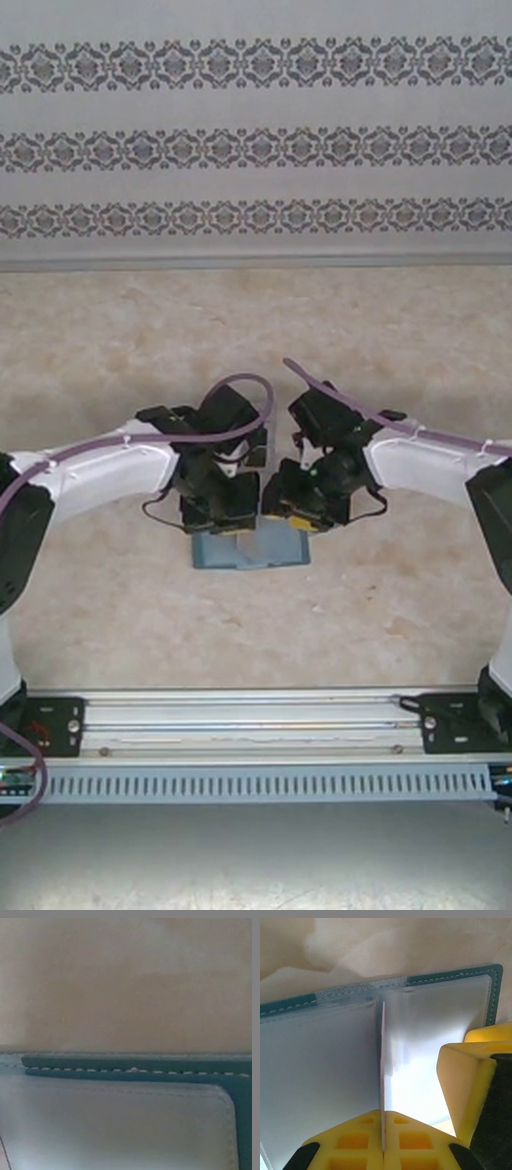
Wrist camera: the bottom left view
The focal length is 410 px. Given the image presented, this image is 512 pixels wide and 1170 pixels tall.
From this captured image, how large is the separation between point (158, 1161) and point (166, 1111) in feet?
0.04

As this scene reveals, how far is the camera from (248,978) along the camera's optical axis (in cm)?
7.0

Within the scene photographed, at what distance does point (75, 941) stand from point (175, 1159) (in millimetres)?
50

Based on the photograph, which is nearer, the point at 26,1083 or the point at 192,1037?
the point at 192,1037

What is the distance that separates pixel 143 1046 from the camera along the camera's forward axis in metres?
0.08

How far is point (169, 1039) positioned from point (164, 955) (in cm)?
1.6

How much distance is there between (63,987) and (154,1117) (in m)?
0.03

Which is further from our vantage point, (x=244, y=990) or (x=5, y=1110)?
(x=5, y=1110)

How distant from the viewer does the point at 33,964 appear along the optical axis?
0.289ft

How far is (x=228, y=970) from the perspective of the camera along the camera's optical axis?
71 mm

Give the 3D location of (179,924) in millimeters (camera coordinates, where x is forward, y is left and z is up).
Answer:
(72, -9, 20)

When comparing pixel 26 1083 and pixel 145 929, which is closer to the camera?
pixel 145 929

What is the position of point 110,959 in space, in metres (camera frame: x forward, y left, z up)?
(0.080, 0.003, 0.016)

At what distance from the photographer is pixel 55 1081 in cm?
9.5

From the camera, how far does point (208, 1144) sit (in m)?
0.08

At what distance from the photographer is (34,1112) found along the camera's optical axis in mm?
100

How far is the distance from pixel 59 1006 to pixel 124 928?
0.02m

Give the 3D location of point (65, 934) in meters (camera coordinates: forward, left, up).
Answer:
(0.082, 0.012, 0.021)

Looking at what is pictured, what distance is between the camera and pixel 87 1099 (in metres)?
0.09

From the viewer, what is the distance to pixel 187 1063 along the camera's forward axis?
3.14 inches
